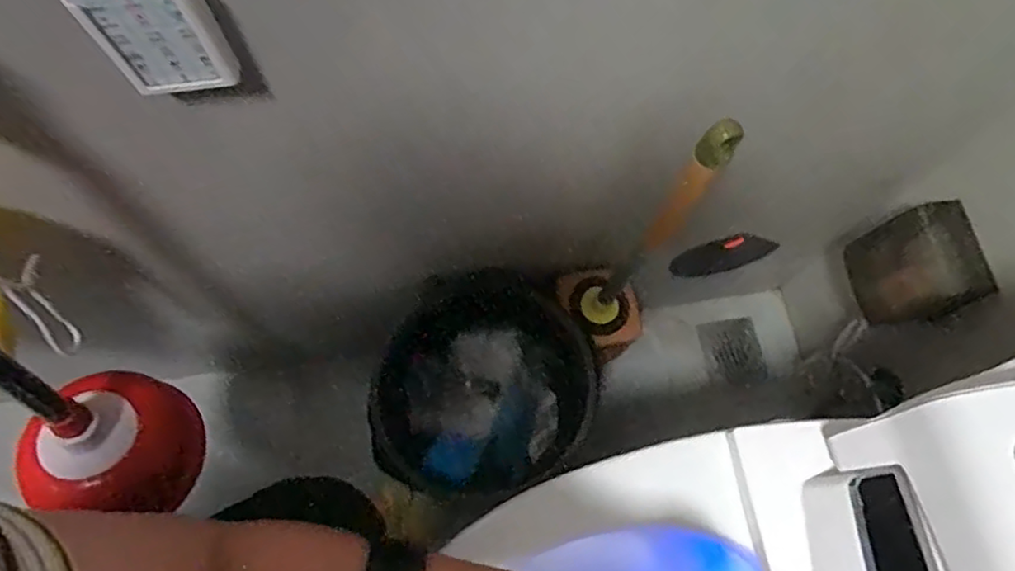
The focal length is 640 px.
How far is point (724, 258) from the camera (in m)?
0.881
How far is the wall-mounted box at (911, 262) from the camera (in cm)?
71.7
